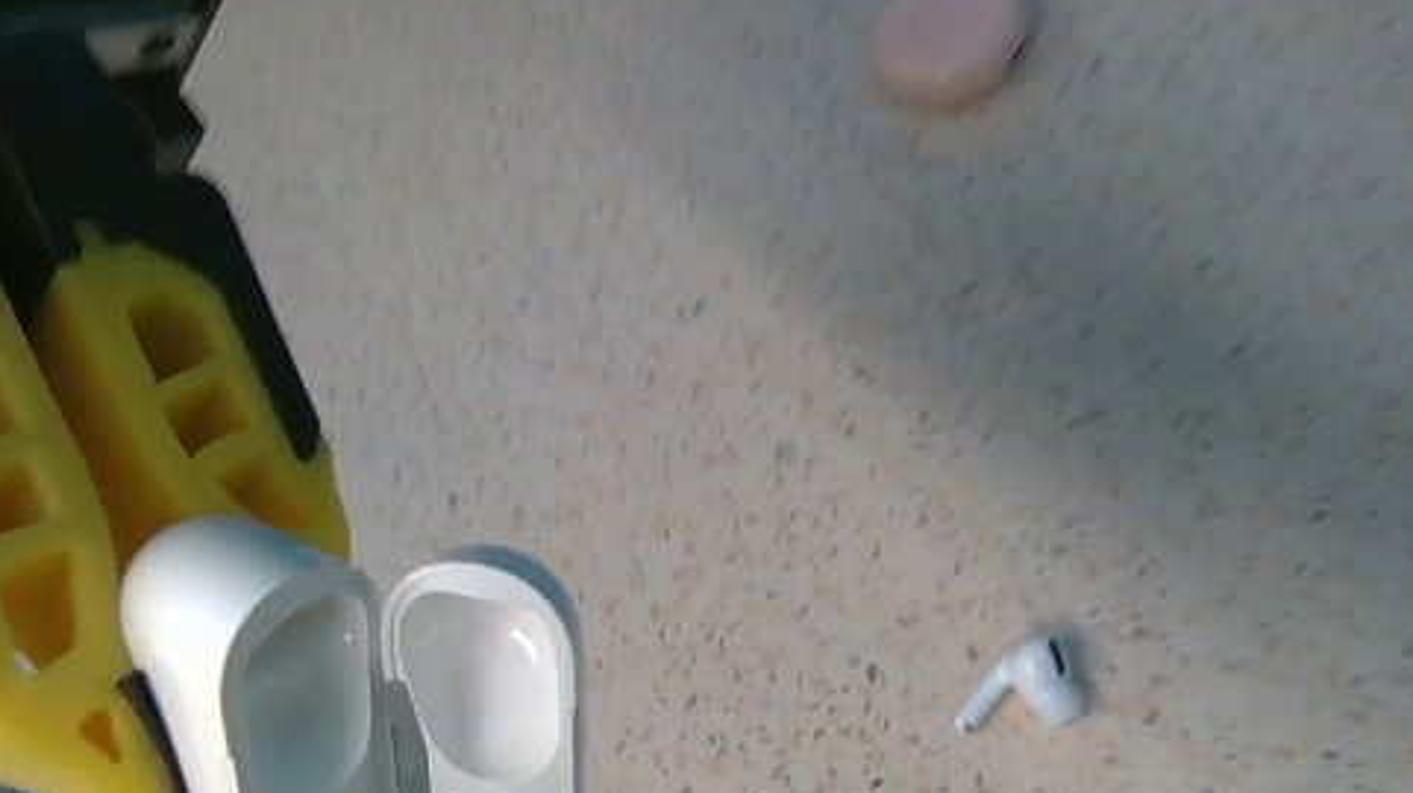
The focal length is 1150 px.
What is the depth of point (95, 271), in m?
0.135
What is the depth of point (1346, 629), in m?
0.265
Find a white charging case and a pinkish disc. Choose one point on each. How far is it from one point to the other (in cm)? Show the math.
White charging case: pixel (389, 738), depth ≈ 13.7 cm
Pinkish disc: pixel (959, 24), depth ≈ 35.5 cm
Difference across the image ≈ 22.1 cm
Depth difference = 35.5 − 13.7 = 21.8 cm
Distance = √(difference across the image² + depth difference²) = √(22.1² + 21.8²) = 31.0 cm
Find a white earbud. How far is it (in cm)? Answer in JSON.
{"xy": [1035, 671], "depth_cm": 27.8}
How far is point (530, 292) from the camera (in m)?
0.413
